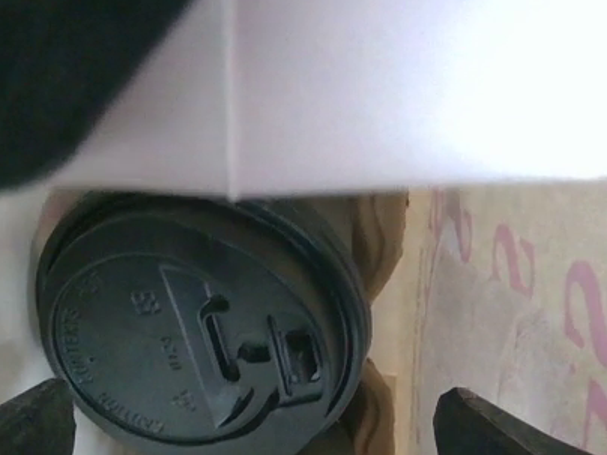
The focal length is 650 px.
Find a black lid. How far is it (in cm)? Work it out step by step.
Location: (205, 311)
Edges: (42, 325), (369, 340)
Apparent size = √((369 - 42)² + (340 - 325)²) = 327 px
True size ≈ 7.5 cm
Depth = focal length · true size / apparent size = 650 · 7.5 / 327 = 14.9 cm
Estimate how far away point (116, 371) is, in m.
0.151
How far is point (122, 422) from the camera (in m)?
0.156
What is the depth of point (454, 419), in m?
0.133
